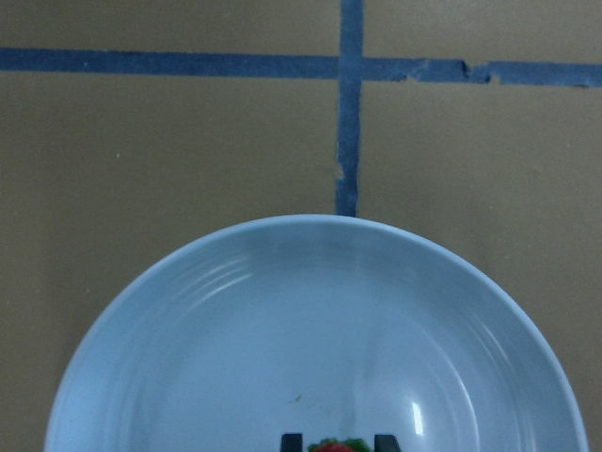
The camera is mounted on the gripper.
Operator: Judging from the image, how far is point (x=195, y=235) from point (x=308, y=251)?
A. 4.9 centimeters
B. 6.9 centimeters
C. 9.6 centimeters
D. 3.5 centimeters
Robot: A. 4.9 centimeters
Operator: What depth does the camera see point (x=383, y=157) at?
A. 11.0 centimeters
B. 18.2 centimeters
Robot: B. 18.2 centimeters
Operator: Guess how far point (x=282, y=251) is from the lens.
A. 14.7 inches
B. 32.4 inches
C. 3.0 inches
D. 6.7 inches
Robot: D. 6.7 inches
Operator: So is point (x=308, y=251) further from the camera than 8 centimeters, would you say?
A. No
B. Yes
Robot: B. Yes
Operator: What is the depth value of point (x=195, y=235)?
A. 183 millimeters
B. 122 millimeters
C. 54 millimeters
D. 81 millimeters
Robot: A. 183 millimeters
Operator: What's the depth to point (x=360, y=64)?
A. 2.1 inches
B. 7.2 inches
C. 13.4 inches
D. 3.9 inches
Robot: B. 7.2 inches
